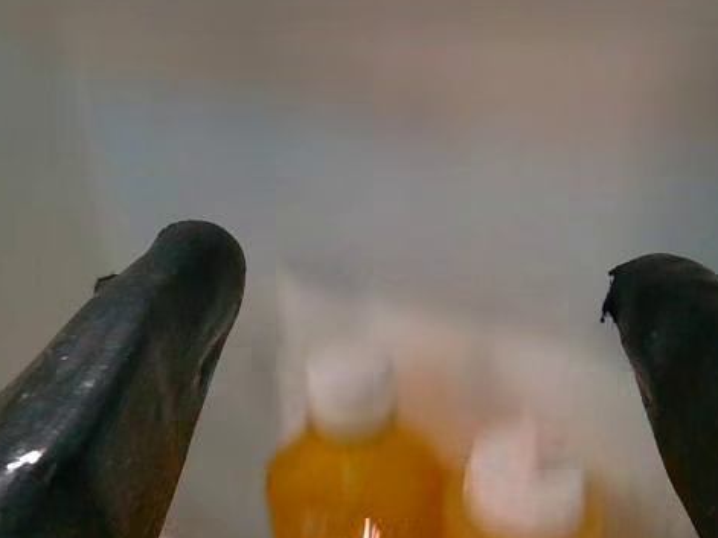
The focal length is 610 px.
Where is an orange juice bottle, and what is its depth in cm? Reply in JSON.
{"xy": [523, 523], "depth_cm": 16.0}
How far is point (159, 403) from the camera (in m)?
0.067
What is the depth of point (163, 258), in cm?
8.3
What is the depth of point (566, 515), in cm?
16.1
